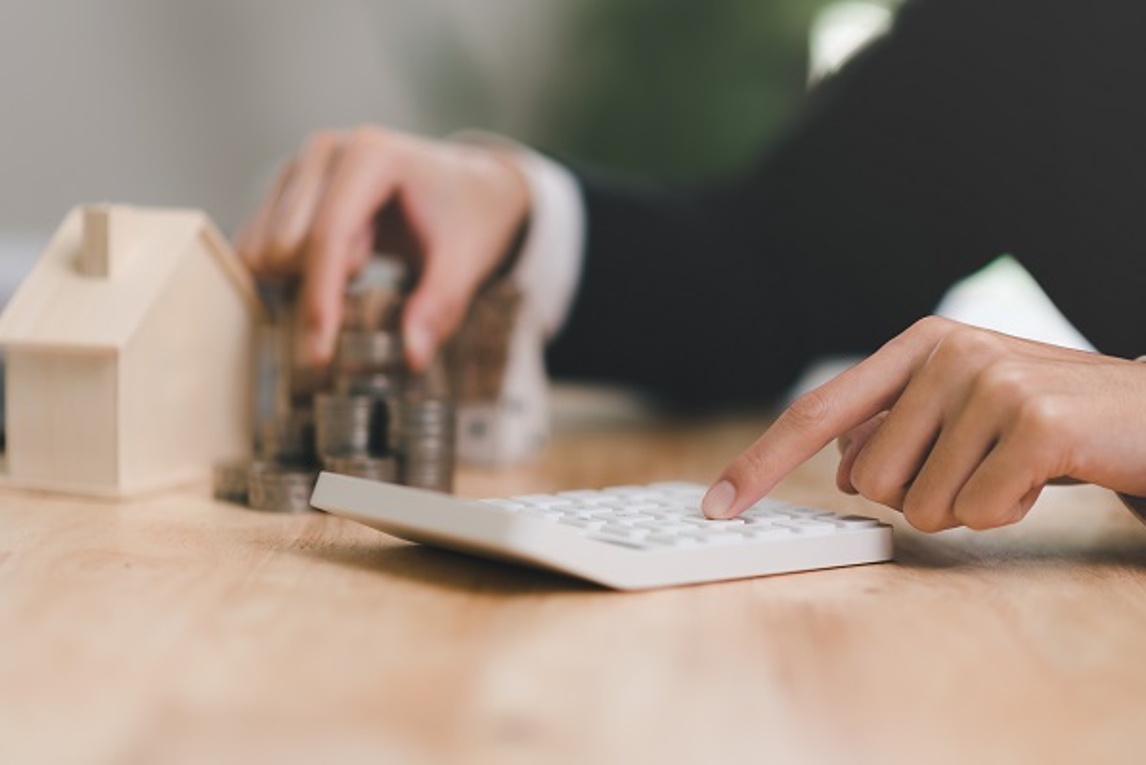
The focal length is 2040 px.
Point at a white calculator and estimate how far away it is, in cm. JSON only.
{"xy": [615, 530], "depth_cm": 56.3}
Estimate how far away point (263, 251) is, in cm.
81.3
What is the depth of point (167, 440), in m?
0.716
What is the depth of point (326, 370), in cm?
77.1
